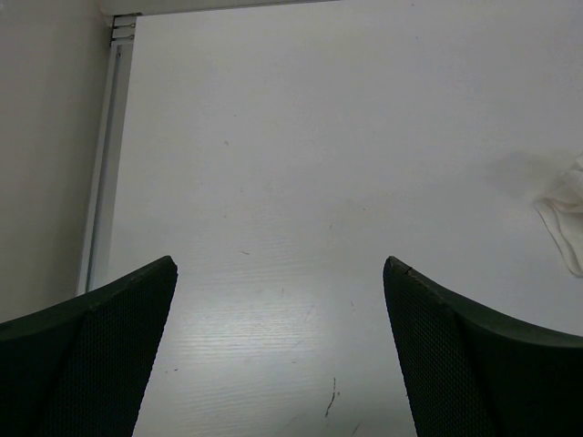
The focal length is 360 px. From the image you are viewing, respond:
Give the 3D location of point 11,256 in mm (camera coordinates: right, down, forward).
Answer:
(-358, 44, 452)

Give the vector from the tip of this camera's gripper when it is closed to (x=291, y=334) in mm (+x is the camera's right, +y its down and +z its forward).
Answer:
(6, 114, 264)

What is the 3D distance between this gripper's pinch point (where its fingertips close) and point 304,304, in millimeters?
290

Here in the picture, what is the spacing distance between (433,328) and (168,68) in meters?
0.598

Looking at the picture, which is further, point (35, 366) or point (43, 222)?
point (43, 222)

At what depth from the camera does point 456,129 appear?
0.517 m

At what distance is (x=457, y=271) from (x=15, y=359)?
17.87 inches

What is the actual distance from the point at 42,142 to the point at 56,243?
0.144 metres

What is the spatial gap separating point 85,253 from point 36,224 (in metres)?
0.079

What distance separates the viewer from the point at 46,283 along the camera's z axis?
0.454m

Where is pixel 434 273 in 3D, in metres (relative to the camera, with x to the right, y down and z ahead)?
(0.176, 0.063, 0.437)

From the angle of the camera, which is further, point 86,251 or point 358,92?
point 358,92

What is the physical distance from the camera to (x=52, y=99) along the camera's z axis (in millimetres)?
504

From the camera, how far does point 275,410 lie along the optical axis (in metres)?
0.384

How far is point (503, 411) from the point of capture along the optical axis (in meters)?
0.066

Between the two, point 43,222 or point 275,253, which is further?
point 43,222

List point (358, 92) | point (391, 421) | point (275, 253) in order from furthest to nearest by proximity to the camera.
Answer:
point (358, 92), point (275, 253), point (391, 421)

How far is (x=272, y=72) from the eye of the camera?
1.850 ft

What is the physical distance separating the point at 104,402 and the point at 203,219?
387 millimetres

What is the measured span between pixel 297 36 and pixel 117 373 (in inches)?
23.97

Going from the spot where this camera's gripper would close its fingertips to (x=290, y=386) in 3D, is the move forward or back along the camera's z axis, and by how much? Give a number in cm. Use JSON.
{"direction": "forward", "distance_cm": 24.4}

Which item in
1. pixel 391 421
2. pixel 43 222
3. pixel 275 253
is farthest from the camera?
pixel 43 222

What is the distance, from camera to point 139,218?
47.3 centimetres

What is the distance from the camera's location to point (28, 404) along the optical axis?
0.221 ft

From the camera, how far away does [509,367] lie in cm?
6.2

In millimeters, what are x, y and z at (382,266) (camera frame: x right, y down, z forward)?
(112, 55, 442)

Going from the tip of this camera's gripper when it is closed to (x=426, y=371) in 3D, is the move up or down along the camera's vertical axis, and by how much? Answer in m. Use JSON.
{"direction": "down", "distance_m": 0.025}
